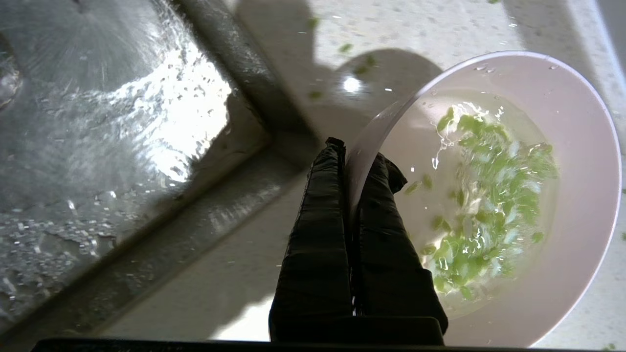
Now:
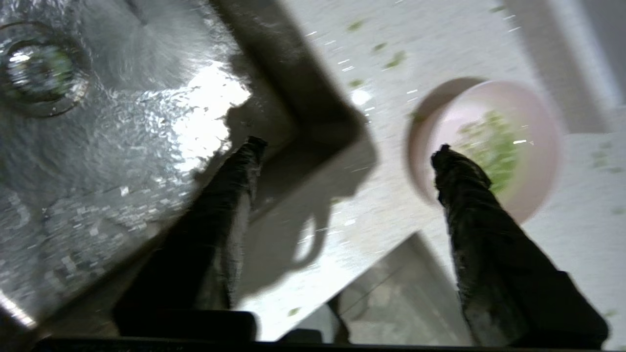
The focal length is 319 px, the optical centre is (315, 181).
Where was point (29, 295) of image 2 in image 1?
out of view
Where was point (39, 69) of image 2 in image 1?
out of view
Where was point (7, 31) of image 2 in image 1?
out of view
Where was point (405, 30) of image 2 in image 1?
[378, 26]
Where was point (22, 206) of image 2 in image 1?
out of view
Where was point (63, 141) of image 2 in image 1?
out of view
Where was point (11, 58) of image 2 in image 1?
out of view
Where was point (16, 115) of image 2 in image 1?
out of view
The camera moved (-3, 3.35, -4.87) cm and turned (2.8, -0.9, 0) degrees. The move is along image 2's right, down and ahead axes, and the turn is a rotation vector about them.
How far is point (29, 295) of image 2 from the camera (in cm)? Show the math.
Same point in image 1: out of view, so can't triangulate
Depth: about 44.9 cm
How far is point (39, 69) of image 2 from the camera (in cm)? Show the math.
Same point in image 1: out of view, so can't triangulate
Depth: about 40.8 cm
